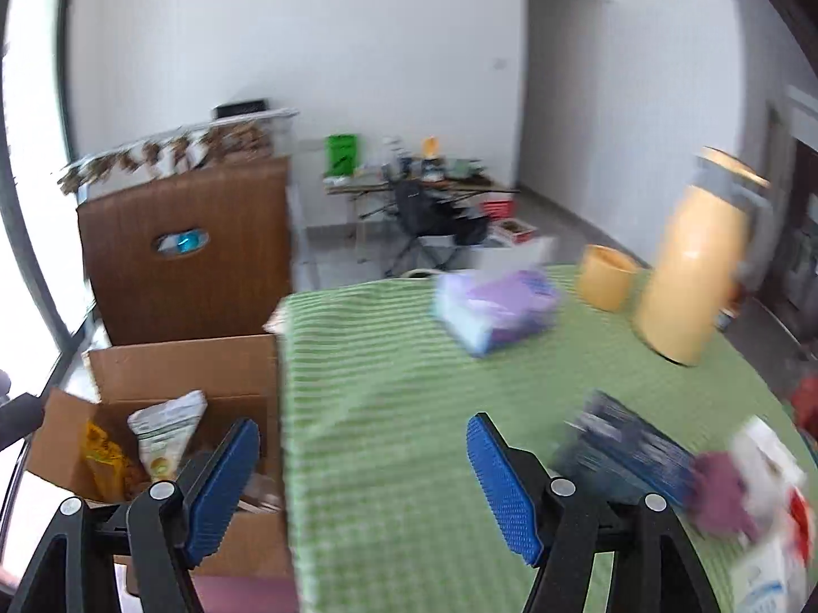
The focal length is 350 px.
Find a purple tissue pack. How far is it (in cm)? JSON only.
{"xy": [486, 316], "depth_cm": 35.7}
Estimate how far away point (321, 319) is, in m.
0.430
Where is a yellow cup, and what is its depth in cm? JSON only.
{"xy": [606, 273], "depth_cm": 43.7}
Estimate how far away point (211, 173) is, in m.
0.485
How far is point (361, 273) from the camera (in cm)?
202.5
